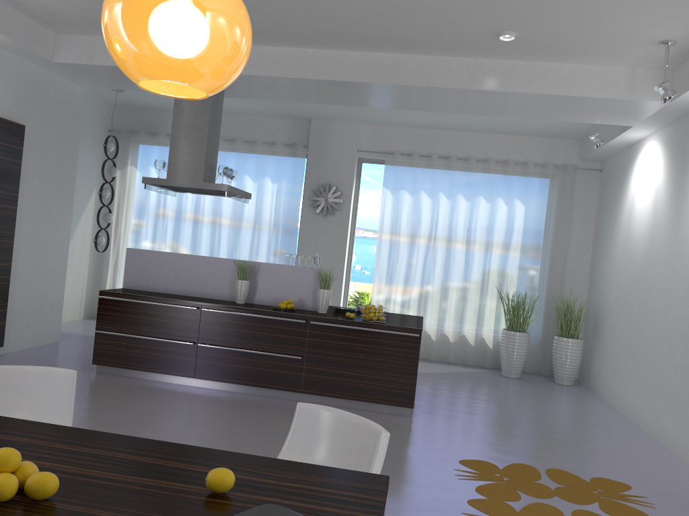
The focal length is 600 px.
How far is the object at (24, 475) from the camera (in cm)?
159.7
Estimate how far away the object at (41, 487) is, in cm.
154.4
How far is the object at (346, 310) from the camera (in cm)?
645.2
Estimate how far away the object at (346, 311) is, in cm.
645.3
